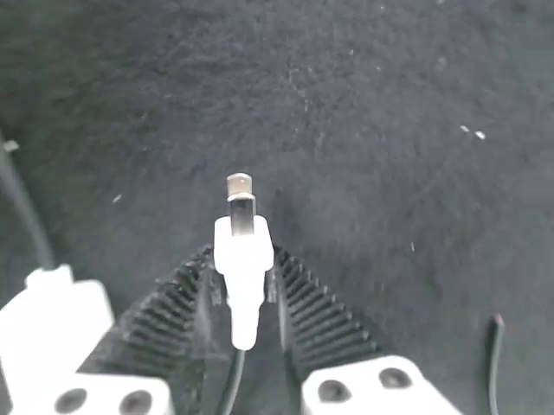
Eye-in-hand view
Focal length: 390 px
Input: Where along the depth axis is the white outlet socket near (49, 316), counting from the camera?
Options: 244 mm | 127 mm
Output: 127 mm
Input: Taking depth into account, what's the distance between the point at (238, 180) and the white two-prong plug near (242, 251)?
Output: 21 mm
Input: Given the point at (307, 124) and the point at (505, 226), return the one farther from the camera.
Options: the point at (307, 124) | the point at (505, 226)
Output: the point at (505, 226)
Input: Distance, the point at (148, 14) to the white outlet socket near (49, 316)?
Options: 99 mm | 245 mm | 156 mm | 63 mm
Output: 99 mm
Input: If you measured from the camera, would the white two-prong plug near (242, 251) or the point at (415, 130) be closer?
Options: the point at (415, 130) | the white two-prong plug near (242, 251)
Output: the white two-prong plug near (242, 251)
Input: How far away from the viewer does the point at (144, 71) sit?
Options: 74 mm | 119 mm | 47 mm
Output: 119 mm
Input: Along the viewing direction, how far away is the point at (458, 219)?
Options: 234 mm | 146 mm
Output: 146 mm
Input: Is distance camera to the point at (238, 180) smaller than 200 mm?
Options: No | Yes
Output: Yes
